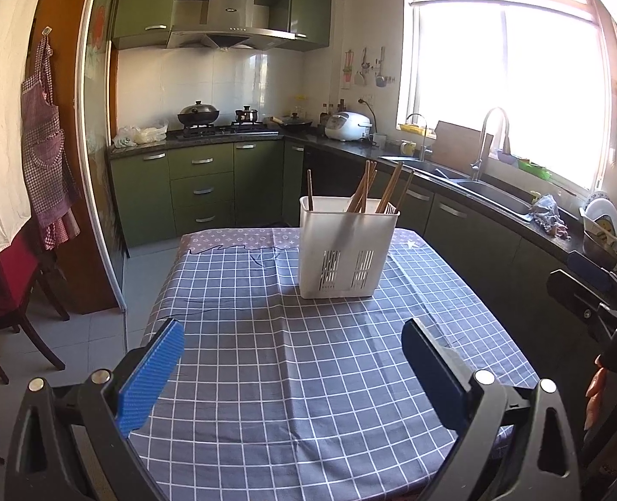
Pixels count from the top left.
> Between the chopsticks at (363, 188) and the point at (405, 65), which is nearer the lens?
The chopsticks at (363, 188)
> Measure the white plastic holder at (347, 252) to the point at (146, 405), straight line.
35.0 cm
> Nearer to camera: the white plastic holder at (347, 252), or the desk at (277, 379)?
The desk
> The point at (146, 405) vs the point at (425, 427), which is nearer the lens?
The point at (146, 405)
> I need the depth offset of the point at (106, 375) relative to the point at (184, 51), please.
-147.2 cm
